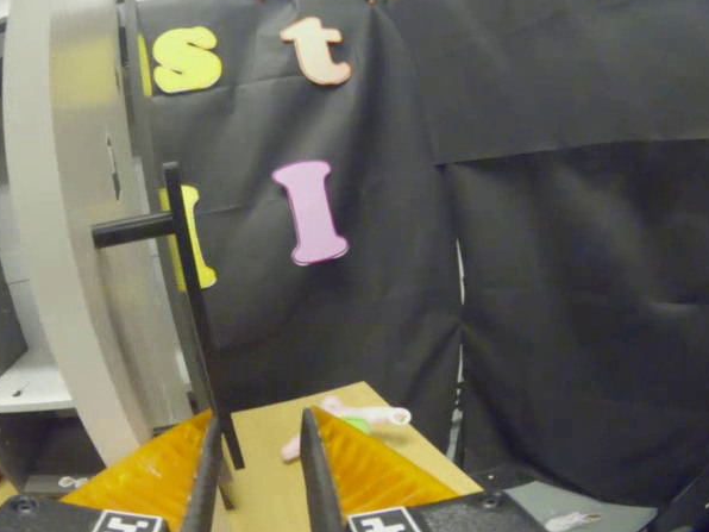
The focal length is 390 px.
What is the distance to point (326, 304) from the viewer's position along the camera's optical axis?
3.416ft

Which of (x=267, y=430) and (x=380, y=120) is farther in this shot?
(x=380, y=120)

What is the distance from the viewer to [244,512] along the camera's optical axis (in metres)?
0.472

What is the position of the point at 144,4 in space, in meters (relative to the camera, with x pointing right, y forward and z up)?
(-0.544, 0.757, 0.905)

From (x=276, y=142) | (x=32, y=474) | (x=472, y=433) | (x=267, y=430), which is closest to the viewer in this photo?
(x=32, y=474)

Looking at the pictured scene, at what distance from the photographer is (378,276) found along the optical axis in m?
1.078

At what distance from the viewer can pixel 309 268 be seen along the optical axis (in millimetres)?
1012

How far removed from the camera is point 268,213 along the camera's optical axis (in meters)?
0.961

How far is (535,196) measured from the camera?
0.860 m

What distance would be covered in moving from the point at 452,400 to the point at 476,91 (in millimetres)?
1091

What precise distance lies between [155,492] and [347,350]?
1.026 m

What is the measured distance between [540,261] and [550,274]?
0.045 meters

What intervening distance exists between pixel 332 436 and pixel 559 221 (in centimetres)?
88.7

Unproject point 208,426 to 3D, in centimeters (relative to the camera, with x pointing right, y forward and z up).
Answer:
(-5.2, 12.7, -7.0)

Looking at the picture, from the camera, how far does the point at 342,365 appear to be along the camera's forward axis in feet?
3.563

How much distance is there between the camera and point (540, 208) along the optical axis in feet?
2.823

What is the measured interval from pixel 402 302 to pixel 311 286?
281 millimetres

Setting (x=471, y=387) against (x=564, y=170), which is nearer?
(x=564, y=170)

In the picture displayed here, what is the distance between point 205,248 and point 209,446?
0.882 metres

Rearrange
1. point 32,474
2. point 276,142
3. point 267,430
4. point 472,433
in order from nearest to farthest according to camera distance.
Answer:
point 32,474, point 267,430, point 276,142, point 472,433

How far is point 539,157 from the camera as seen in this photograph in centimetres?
80.9

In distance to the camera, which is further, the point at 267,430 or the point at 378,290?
the point at 378,290

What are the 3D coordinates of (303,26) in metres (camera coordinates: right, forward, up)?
(-0.093, 0.923, 0.797)
